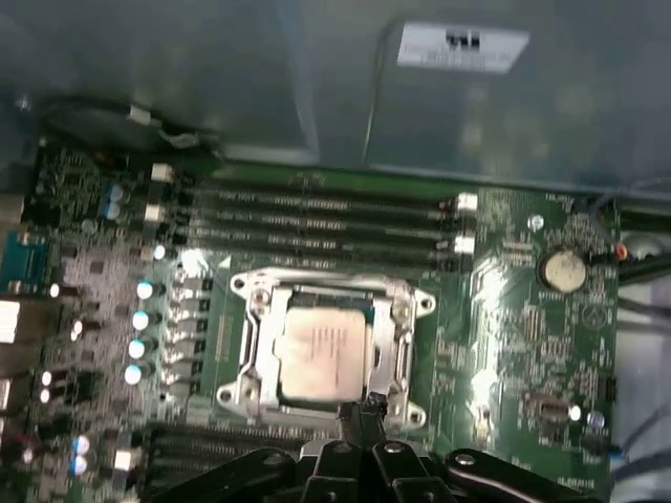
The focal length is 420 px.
If things can only be pushed rightward in the camera's view, which of the cpu or the round silver coin battery seen at [563, 268] should be pushed to widen the gap between them?
the round silver coin battery

If I drag the cpu straight toward the round silver coin battery seen at [563, 268], which way does it move in the image, left or right?
right

Turned upside down by a half turn, would the image show the green motherboard seen at [514, 347] in its left half?
yes

Pushing the green motherboard seen at [514, 347] from its left side in the image, would it travel toward the middle or the edge of the photo?
the edge

